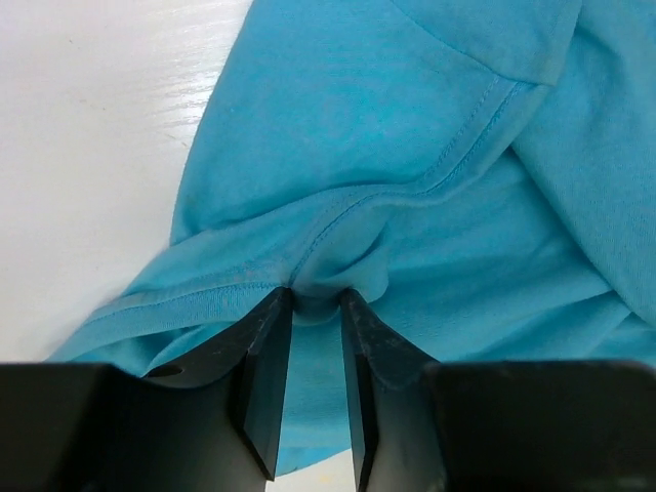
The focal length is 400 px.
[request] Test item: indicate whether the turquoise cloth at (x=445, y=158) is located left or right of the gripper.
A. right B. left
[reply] A
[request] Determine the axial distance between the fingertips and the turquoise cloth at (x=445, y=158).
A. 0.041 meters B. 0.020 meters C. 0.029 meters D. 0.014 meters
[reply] A
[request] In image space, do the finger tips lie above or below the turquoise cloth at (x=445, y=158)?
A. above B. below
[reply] B
